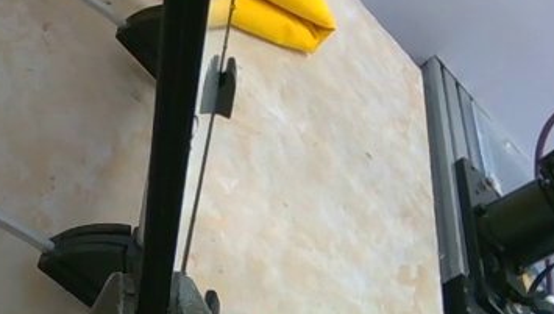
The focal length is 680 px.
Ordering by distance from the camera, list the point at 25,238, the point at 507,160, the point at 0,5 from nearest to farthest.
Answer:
the point at 25,238, the point at 0,5, the point at 507,160

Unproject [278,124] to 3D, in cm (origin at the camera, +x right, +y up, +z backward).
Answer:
(-0.2, 2.1, -45.0)

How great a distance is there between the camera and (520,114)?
91.8 centimetres

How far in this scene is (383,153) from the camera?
1.866 ft

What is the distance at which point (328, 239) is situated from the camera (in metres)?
0.413

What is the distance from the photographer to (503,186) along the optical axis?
783mm

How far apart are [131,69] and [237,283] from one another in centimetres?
12.4

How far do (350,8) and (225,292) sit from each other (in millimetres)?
491

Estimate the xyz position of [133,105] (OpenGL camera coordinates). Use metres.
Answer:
(-0.072, 0.026, -0.332)

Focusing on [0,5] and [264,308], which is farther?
[264,308]

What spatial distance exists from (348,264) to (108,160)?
18.1cm

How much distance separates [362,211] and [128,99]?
0.205 meters

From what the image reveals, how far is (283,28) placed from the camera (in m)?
0.512

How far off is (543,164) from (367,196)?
17.3 centimetres

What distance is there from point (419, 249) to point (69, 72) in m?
0.305

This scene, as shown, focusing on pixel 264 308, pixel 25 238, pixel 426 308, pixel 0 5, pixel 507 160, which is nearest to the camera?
pixel 25 238

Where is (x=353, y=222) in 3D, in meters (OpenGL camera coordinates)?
(0.047, -0.043, -0.454)

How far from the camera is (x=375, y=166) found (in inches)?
21.21

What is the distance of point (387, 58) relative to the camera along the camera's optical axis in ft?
2.409

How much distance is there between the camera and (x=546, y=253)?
23.54 inches

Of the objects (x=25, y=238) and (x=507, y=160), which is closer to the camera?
(x=25, y=238)

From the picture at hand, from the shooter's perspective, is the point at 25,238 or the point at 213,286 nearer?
the point at 25,238

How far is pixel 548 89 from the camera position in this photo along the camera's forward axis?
898 millimetres
